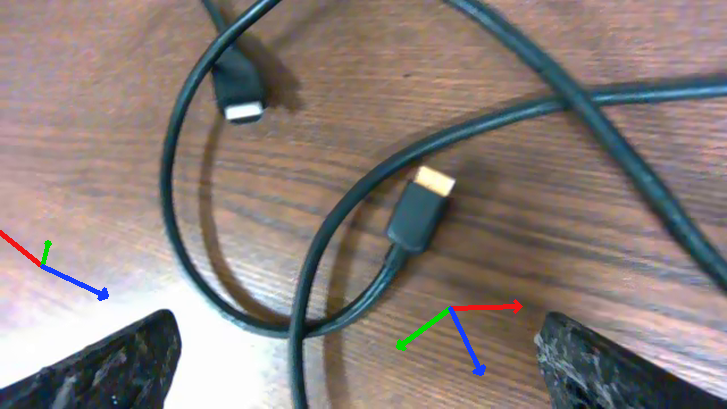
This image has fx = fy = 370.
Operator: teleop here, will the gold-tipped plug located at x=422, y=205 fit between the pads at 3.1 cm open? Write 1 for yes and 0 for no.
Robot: 1
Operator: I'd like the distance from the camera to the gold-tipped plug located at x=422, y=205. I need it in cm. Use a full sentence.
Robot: Seen from the camera, the gold-tipped plug located at x=422, y=205 lies at a depth of 12.2 cm.
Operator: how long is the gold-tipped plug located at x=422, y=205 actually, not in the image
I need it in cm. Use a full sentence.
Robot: Measured end to end, the gold-tipped plug located at x=422, y=205 is approximately 2.8 cm.
